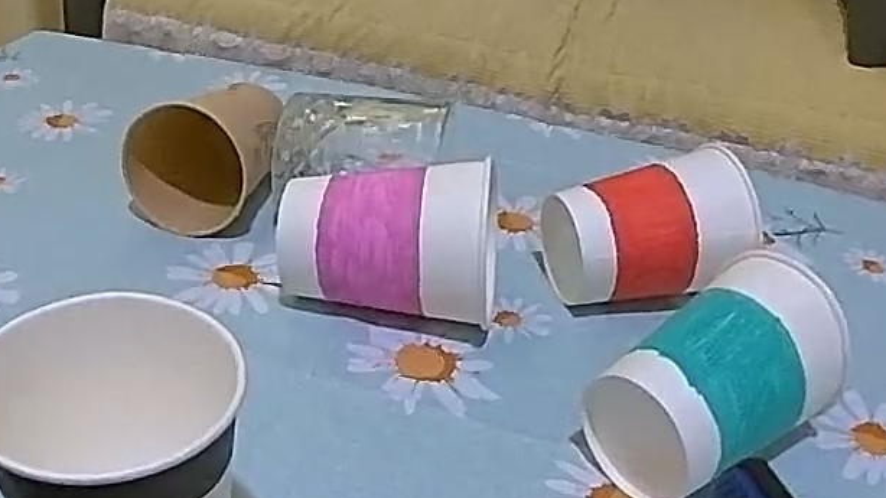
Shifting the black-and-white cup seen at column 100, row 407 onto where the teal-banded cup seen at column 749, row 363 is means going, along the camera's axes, 21.1 cm to the right, 0.3 cm up and 4.8 cm forward.
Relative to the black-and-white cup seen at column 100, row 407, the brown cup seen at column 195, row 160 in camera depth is farther.
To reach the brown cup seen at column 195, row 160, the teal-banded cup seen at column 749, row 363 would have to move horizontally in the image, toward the left.
